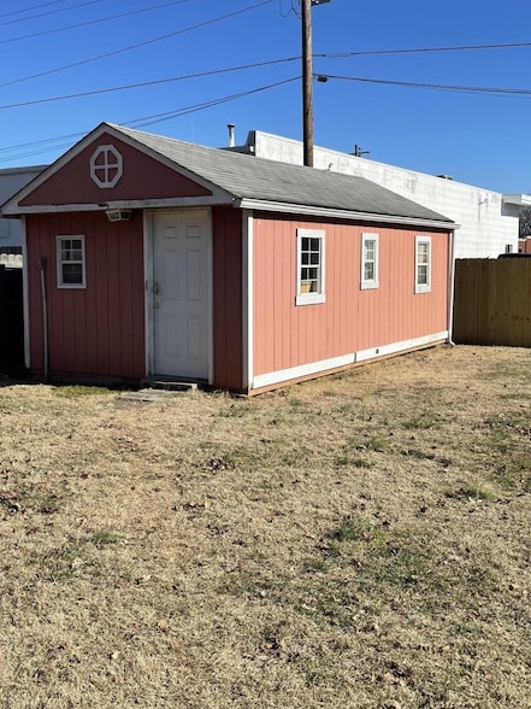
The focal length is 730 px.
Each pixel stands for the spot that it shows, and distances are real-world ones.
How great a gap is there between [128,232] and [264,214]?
2.11 meters

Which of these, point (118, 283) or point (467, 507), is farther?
point (118, 283)

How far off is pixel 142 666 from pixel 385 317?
10.6 m

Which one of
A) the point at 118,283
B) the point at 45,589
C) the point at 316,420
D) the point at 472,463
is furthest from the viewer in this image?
the point at 118,283

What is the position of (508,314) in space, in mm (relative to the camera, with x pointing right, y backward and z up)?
(5177, -15606, 874)

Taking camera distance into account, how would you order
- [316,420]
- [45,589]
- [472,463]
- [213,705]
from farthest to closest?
1. [316,420]
2. [472,463]
3. [45,589]
4. [213,705]

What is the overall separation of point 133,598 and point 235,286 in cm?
604

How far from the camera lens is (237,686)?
124 inches

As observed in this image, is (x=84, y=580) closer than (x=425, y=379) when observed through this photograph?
Yes

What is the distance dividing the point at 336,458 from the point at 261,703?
3.70 metres

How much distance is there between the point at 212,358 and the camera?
9831mm

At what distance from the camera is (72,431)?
7.69 meters

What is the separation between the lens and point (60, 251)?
11.1 m

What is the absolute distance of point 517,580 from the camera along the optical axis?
4131 millimetres

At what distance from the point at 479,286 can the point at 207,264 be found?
824 cm

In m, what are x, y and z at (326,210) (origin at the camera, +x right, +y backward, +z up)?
(0.92, -10.80, 2.16)

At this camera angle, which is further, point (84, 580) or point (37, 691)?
point (84, 580)

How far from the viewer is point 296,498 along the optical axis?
5.53 metres

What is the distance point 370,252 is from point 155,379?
462cm

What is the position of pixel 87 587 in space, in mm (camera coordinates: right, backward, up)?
(-974, -4010, -1266)

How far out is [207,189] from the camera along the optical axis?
930 centimetres

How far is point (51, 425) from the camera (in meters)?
7.99

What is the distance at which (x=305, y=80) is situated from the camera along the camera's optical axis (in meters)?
14.9
